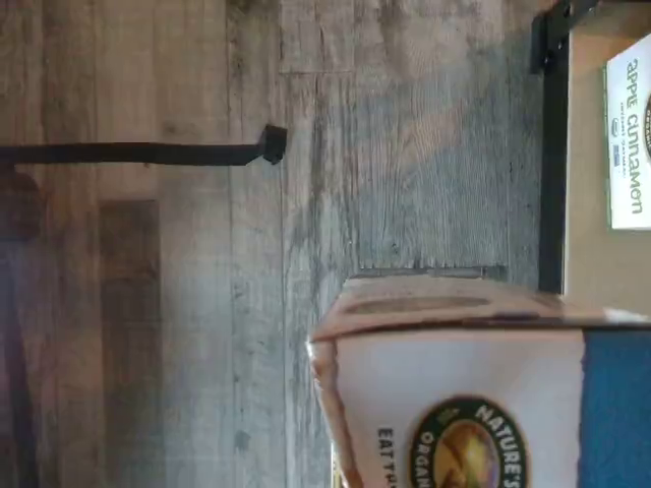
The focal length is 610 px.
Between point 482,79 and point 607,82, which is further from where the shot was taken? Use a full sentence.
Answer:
Between point 607,82 and point 482,79, the one lying at greater depth is point 482,79.
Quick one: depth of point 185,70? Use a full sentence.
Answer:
From where the picture was taken, point 185,70 is about 0.56 meters away.
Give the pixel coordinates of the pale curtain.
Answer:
This photo doesn't show any pale curtain.
